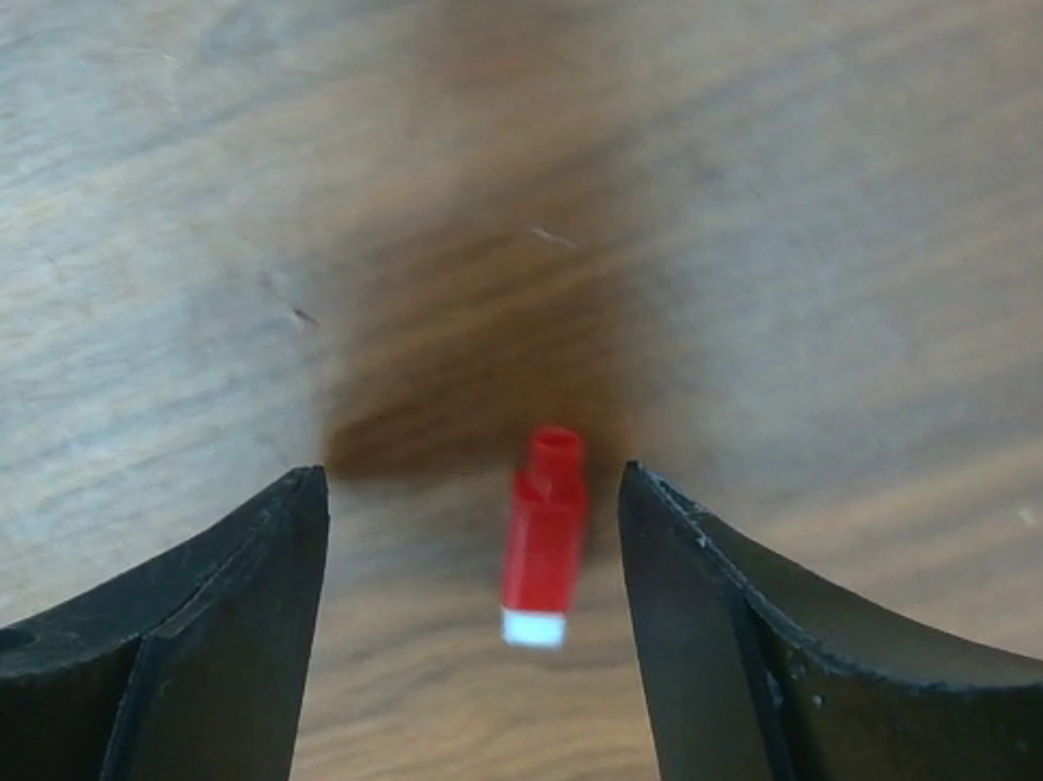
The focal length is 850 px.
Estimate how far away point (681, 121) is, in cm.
13.2
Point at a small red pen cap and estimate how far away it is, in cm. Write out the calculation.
Pixel: (544, 546)
Endpoints: (534, 644), (558, 426)
Span in pixels = √((558 − 534)² + (644 − 426)²) = 219 px
True span ≈ 4.2 cm
Distance = focal length × true span / span in pixels = 850 × 4.2 / 219 = 16.3 cm
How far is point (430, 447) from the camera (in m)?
0.155
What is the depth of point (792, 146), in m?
0.134
